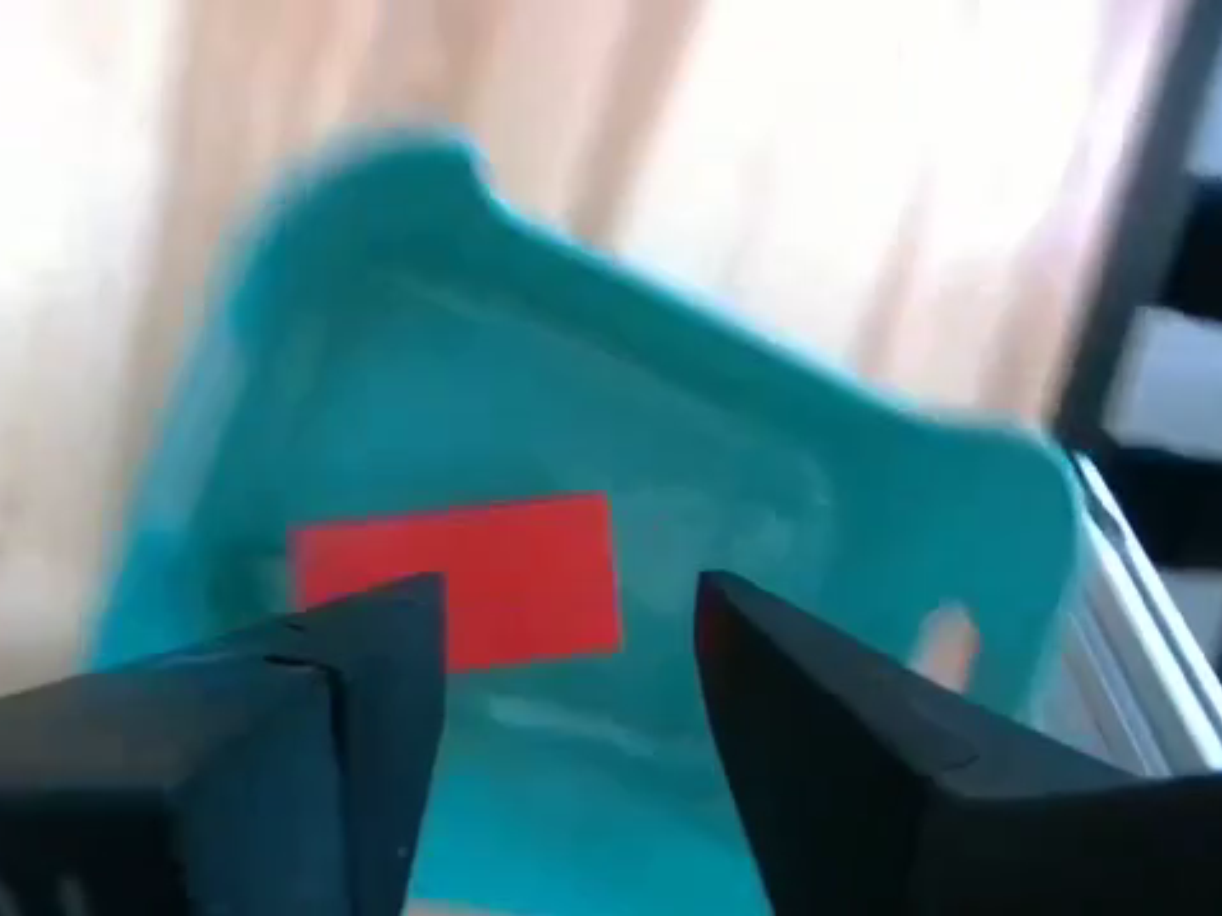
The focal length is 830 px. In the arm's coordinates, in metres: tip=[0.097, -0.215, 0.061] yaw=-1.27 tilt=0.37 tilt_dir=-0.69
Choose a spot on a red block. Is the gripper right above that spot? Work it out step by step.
Red block: pixel (521, 557)
Where the gripper would land: (467, 527)
Gap right in the picture ≈ 0.012 m
Gap up in the picture ≈ -0.007 m
Picture right, in the arm's axes = (cos(yaw), sin(yaw)) = (cos(-1.27), sin(-1.27)) = (0.296, -0.955)
Picture up, in the arm's axes = (-sin(yaw), cos(yaw)) = (0.955, 0.296)
Move = gap right · picture right + gap up · picture up = 0.012 · (0.296, -0.955) + (-0.007) · (0.955, 0.296) = (-0.003, -0.014) m
Target = tip + move = (0.097, -0.215) + (-0.003, -0.014) = (0.094, -0.229) m
Distance to move = √((-0.003)² + (-0.014)²) = 0.014 m
Lined up (within 0.02 m)? 0.014 < 0.02, so yes
